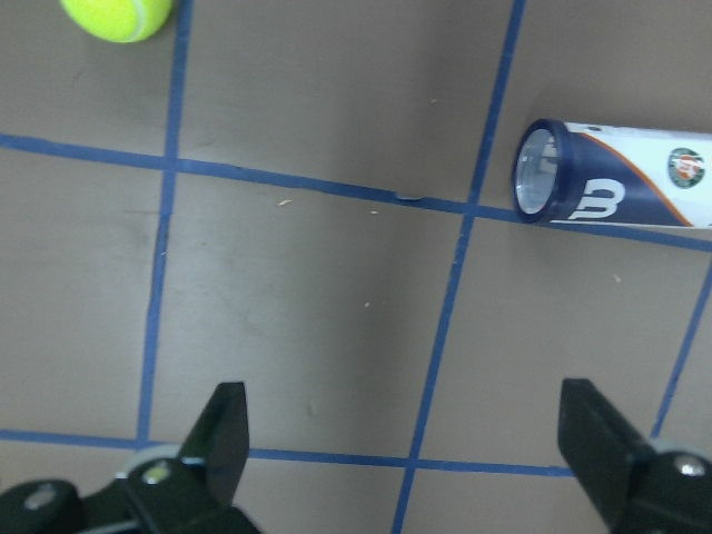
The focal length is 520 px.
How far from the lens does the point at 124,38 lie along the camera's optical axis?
335 millimetres

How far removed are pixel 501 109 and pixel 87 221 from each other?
331 millimetres

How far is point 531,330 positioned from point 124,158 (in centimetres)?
36.4

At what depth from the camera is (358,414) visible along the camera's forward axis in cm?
46.4

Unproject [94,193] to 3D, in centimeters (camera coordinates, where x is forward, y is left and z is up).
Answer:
(38.8, 20.2, 5.4)

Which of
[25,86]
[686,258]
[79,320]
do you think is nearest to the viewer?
[25,86]

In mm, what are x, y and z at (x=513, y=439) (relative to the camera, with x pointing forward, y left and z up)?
(493, -141, -166)

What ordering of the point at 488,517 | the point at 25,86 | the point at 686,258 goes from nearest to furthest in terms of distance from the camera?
the point at 25,86, the point at 686,258, the point at 488,517

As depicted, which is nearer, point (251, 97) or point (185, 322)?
point (251, 97)

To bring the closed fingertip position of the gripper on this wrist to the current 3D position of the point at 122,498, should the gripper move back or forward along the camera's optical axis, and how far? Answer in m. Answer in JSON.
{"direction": "back", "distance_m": 0.064}

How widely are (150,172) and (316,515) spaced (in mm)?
338

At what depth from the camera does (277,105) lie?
39.0 centimetres

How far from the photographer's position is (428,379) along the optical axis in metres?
0.465

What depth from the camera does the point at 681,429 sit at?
51.7 centimetres

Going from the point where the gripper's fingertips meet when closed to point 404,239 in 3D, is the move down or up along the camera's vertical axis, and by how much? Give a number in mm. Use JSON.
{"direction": "up", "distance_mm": 60}

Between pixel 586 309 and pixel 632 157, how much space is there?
0.157 m

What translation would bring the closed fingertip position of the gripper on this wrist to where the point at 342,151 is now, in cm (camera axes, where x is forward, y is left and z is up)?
(24.6, 2.9, 12.7)

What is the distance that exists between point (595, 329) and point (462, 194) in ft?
0.598

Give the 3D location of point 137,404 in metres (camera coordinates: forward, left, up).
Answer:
(0.434, 0.190, -0.116)

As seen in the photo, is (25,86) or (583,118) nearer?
(25,86)

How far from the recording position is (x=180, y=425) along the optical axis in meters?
0.444

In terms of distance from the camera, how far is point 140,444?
444mm

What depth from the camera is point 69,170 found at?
1.254 ft

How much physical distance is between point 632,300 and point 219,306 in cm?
36.4

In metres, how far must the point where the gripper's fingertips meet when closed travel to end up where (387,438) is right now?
0.337

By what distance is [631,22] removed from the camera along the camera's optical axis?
40.9 centimetres
